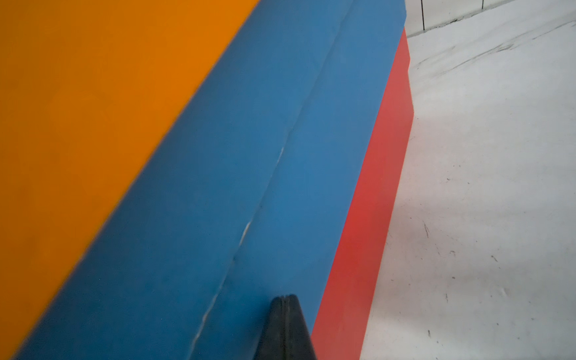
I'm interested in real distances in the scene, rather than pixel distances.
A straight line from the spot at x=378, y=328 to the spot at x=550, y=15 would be 41 centimetres long.
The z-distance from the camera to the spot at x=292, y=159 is 9 centimetres.
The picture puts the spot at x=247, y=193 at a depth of 8 centimetres.
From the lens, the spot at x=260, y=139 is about 8 centimetres away.
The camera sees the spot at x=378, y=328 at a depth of 21 centimetres.
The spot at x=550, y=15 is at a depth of 28 centimetres.
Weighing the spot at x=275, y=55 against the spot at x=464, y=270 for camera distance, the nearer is the spot at x=275, y=55.
